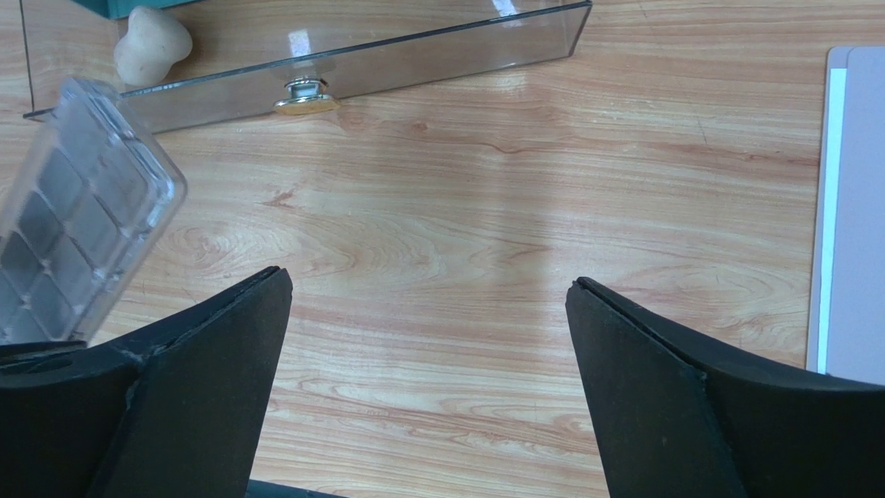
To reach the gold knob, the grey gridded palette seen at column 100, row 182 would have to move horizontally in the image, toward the right.
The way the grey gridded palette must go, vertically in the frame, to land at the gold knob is up.
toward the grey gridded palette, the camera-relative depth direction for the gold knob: closer
